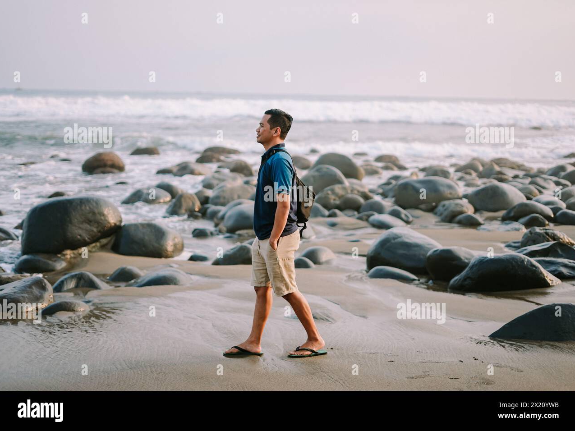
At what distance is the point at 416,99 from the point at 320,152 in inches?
2051

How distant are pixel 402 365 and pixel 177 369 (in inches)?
59.4

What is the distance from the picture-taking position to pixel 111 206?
7.52 metres

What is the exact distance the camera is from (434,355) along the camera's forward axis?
3815 millimetres

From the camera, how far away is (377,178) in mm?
15341

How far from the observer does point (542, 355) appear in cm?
374

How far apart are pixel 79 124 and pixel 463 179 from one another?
857 inches

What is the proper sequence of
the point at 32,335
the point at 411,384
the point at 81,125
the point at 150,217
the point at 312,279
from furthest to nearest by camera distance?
1. the point at 81,125
2. the point at 150,217
3. the point at 312,279
4. the point at 32,335
5. the point at 411,384

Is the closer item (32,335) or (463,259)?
(32,335)

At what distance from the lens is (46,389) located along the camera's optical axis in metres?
3.25

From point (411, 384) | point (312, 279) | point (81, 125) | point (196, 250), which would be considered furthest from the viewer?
point (81, 125)

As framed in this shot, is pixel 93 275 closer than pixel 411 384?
No

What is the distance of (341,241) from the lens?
824 centimetres

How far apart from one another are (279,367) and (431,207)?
7.93 metres

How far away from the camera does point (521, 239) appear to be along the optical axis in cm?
763

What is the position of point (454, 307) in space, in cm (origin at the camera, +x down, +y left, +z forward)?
(88, -159, 509)

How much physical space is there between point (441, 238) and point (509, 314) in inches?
141

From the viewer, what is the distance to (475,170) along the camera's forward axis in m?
17.0

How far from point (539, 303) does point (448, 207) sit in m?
5.18

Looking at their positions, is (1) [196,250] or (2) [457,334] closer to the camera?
(2) [457,334]

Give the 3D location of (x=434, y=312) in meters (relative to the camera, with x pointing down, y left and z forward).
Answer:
(0.90, -1.36, 4.94)

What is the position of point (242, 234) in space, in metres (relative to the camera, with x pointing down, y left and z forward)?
(0.31, 0.76, 8.99)

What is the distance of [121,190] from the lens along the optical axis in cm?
1233
